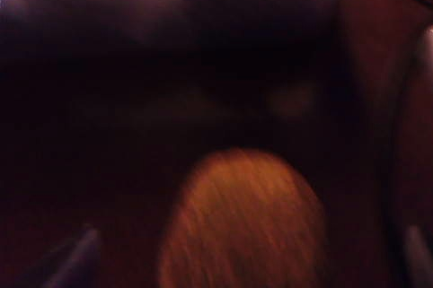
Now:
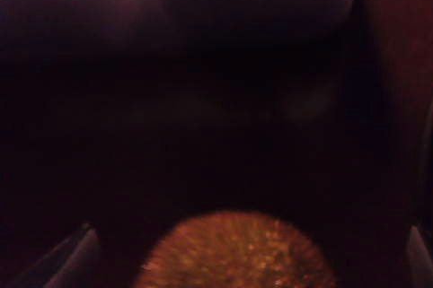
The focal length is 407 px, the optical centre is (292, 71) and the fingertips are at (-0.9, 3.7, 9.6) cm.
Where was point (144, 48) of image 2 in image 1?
[161, 46]
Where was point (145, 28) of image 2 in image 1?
[165, 28]
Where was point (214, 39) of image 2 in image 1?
[219, 39]
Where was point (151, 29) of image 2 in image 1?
[169, 29]
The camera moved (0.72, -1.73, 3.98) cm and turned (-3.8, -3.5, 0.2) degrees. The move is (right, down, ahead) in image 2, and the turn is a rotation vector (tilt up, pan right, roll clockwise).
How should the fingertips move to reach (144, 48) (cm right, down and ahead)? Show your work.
Same point in image 1: (161, 46)
Lens distortion: small
Corrected for the turn = (161, 46) rotated by (3.8, 3.5, -0.2) degrees = (187, 20)
Shift in x = 187 - 144 = 43 px
Pixels from centre = 187 - 292 = -105 px
Depth = (focal length * move right - pixels from centre * move ahead) / shift = (407 * 0.72 - (-105) * 3.98) / 43 = (293.04 - (-417.9)) / 43 = 710.94 / 43 = 16.5 cm
Right of the camera = (x - centre x) * depth / focal length = (144 - 292) * 16.5 / 407 = -6.0 cm
Down from the camera = (y - centre y) * depth / focal length = (48 - 71) * 16.5 / 407 = -0.9 cm
From the fingertips = (right, down, depth) - fingertips = (-6.0, -0.9, 16.5) - (-0.9, 3.7, 9.6) = (-5.1, -4.6, 6.9) cm
Between the fingers? no
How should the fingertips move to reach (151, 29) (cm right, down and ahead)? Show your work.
Same point in image 1: (169, 29)
Lens distortion: small
Corrected for the turn = (169, 29) rotated by (3.8, 3.5, -0.2) degrees = (195, 3)
Shift in x = 195 - 151 = 44 px
Pixels from centre = 195 - 292 = -97 px
Depth = (focal length * move right - pixels from centre * move ahead) / shift = (407 * 0.72 - (-97) * 3.98) / 44 = (293.04 - (-386.06)) / 44 = 679.1 / 44 = 15.4 cm
Right of the camera = (x - centre x) * depth / focal length = (151 - 292) * 15.4 / 407 = -5.3 cm
Down from the camera = (y - centre y) * depth / focal length = (29 - 71) * 15.4 / 407 = -1.6 cm
From the fingertips = (right, down, depth) - fingertips = (-5.3, -1.6, 15.4) - (-0.9, 3.7, 9.6) = (-4.4, -5.3, 5.8) cm
Between the fingers? no
